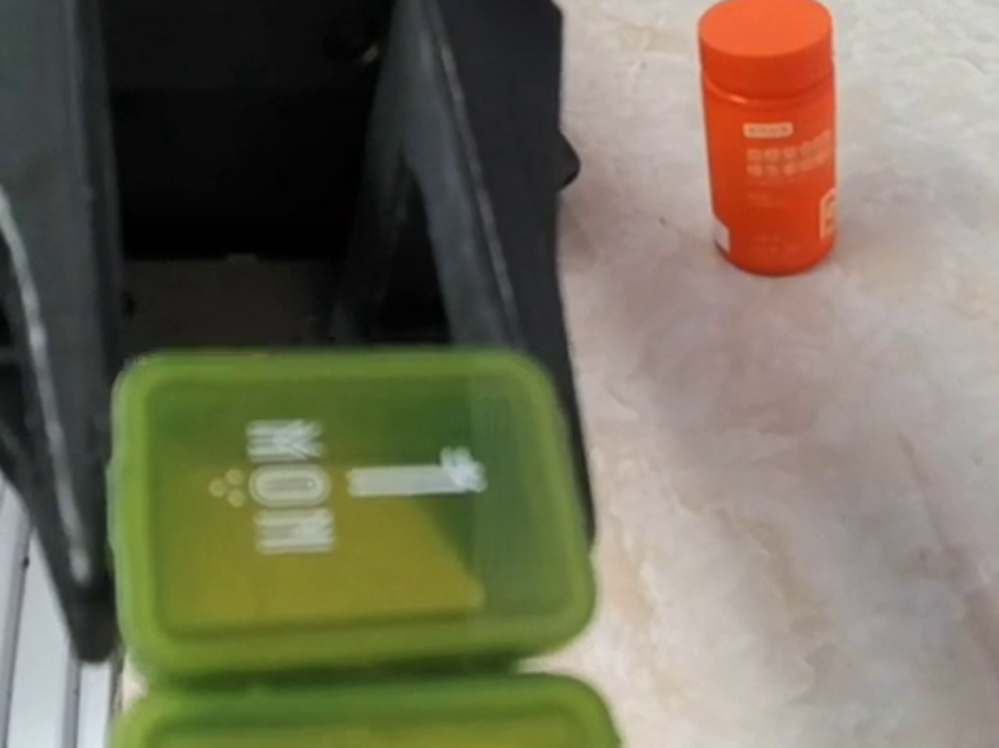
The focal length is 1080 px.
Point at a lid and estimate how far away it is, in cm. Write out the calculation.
Pixel: (323, 509)
Edges: (114, 518), (578, 499)
Size in the image = sqrt((578 - 114)^2 + (518 - 499)^2) = 464 px
Real size ≈ 3.8 cm
Depth = focal length * real size / size in the image = 1080 * 3.8 / 464 = 8.8 cm
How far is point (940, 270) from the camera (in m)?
0.415
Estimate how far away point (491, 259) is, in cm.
11.2
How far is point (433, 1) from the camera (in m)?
0.128
